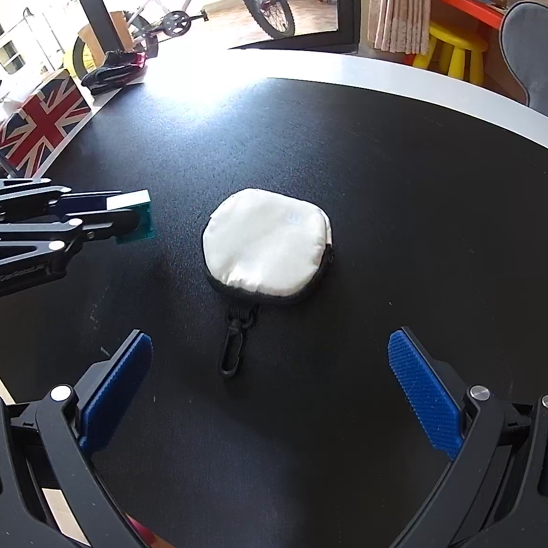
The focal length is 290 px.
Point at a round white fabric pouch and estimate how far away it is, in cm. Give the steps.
Position in the image: (267, 245)
Opposite edges: (203, 232), (330, 261)
Size in pixels = sqrt((330 - 203)^2 + (261 - 232)^2) = 130 px
Actual size ≈ 8.4 cm
Distance = focal length * actual size / size in pixels = 290 * 8.4 / 130 = 18.7 cm
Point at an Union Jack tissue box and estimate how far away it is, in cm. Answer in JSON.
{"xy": [36, 134], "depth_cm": 30.2}
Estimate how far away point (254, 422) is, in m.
0.146
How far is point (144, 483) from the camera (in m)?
0.130
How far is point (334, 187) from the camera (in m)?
0.216
